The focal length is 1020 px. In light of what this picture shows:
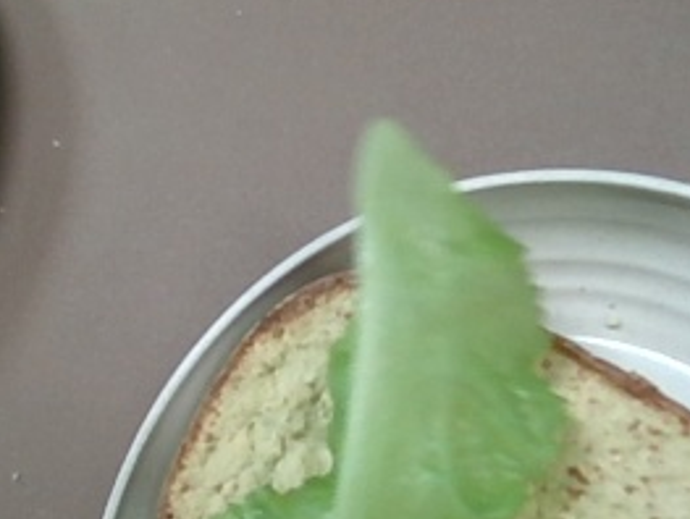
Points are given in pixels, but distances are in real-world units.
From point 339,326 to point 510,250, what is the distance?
0.052 m

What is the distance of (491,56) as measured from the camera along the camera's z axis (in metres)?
0.271

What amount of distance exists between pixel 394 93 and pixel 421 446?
0.127m

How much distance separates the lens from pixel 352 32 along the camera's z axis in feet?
0.960

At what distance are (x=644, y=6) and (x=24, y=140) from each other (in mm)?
195

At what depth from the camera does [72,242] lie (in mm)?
309

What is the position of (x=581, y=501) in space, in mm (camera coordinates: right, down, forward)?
(46, 48, 196)

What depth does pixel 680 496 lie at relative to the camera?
0.190 meters

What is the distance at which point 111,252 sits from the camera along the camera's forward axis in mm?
302

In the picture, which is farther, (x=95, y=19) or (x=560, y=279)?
(x=95, y=19)

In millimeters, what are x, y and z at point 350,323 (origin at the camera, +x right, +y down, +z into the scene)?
(1, 14, 220)

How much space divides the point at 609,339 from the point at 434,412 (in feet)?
0.191

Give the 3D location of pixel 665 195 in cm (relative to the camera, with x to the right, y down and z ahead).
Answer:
(6.5, -1.3, 21.0)

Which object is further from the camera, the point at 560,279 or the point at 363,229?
the point at 560,279

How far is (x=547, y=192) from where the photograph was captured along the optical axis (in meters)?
0.223

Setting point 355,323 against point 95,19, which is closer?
point 355,323

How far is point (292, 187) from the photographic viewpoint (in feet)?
0.926

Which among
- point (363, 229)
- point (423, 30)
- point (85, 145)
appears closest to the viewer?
point (363, 229)

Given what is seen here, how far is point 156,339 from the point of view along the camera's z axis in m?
0.283

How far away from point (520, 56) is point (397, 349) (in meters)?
0.117

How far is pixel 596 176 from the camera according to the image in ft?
0.705

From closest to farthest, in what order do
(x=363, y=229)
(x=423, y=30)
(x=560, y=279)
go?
(x=363, y=229)
(x=560, y=279)
(x=423, y=30)
